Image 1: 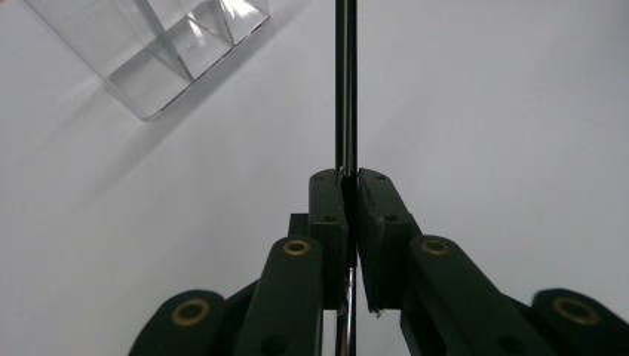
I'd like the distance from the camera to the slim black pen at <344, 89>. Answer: Approx. 89 mm
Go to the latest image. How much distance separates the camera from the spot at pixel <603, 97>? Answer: Approx. 207 mm
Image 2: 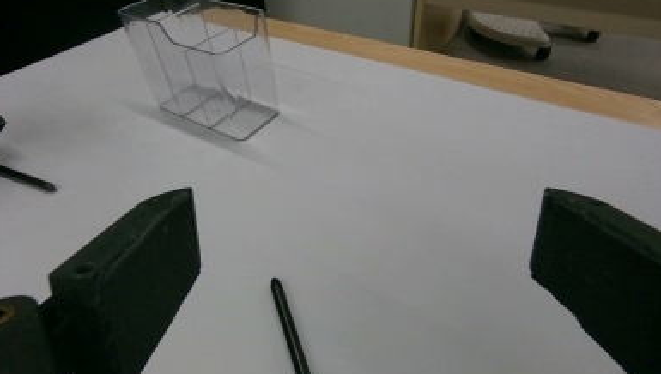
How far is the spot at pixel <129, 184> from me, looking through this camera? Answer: Approx. 309 mm
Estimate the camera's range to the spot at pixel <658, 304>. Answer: Approx. 66 mm
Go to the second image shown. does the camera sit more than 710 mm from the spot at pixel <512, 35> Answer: Yes
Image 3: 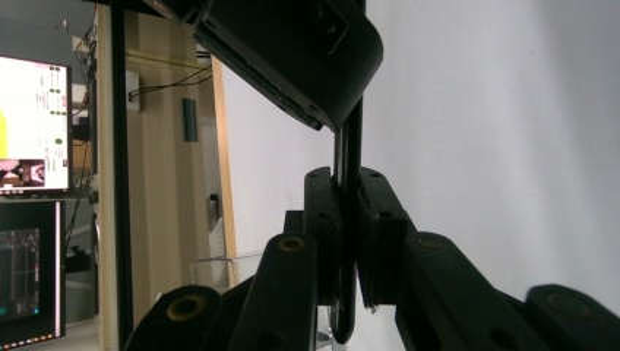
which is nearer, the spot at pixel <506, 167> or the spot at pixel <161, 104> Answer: The spot at pixel <506, 167>
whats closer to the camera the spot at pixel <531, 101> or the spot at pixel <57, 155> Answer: The spot at pixel <531, 101>
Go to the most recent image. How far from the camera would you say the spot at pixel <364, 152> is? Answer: Approx. 245 mm
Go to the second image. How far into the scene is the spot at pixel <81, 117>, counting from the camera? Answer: Approx. 386 mm
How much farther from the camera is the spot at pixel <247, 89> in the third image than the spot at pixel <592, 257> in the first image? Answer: 246 mm
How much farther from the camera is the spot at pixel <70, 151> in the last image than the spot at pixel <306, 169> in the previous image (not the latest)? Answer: 1239 mm
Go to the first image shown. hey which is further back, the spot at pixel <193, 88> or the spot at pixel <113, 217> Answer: The spot at pixel <193, 88>
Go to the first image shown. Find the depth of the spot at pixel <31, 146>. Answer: Approx. 215 mm
